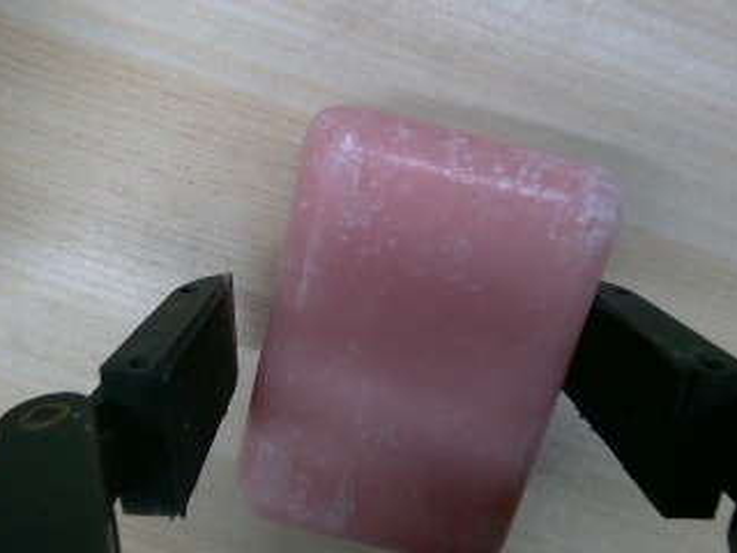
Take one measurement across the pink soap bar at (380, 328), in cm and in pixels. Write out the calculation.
Physical size: about 5.0 cm
Endpoints: (273, 302), (563, 375)
Apparent size = sqrt((563 - 273)^2 + (375 - 302)^2) = 299 px
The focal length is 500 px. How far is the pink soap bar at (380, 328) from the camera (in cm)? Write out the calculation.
Distance = focal length * physical size / apparent size = 500 * 5.0 / 299 = 8.4 cm
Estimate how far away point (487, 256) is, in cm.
7.9
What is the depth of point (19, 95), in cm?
10.6
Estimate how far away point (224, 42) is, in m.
0.10
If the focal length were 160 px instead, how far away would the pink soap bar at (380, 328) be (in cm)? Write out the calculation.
Distance = focal length * physical size / apparent size = 160 * 5.0 / 299 = 2.7 cm
